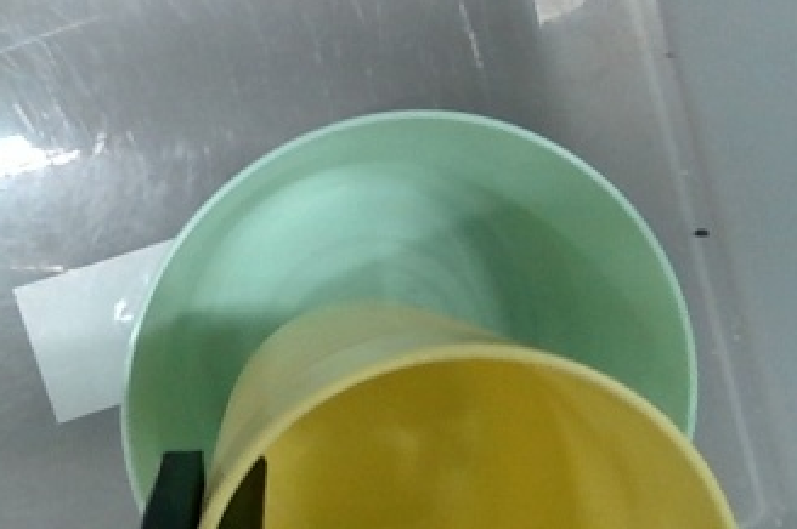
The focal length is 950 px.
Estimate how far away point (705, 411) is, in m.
0.25
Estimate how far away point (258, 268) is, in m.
0.23
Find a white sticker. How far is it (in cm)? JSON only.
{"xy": [83, 311], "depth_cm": 23.2}
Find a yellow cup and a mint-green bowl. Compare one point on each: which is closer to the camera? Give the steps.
Yellow cup: at (436, 447), depth ≈ 20.5 cm
Mint-green bowl: at (462, 217), depth ≈ 23.3 cm
Comparison: 20.5 < 23.3
Closer to the camera: yellow cup
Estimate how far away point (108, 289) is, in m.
0.23
